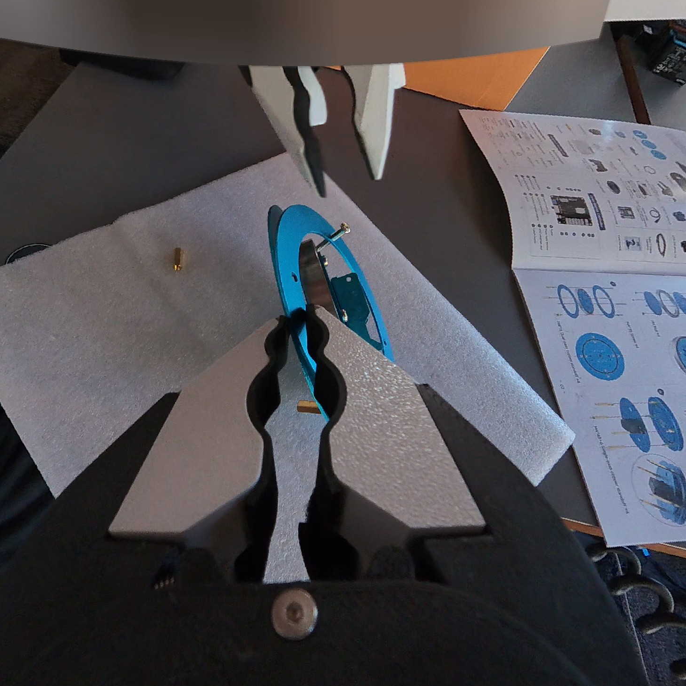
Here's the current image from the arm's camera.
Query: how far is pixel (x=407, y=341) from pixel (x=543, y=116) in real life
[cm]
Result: about 34.3 cm
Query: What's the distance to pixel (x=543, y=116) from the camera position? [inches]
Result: about 17.6 in
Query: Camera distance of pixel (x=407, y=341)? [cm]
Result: about 27.8 cm
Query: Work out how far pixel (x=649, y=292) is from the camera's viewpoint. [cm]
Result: about 36.3 cm
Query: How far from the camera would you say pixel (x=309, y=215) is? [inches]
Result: about 7.7 in
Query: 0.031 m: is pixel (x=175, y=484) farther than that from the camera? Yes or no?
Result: yes
